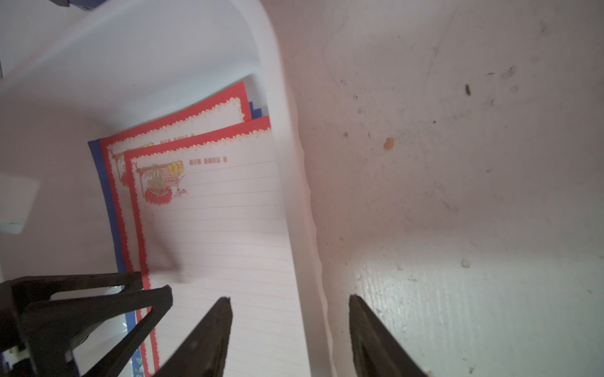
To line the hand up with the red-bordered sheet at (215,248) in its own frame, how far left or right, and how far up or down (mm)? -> 65 left; 33 down
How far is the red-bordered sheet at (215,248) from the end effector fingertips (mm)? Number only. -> 104
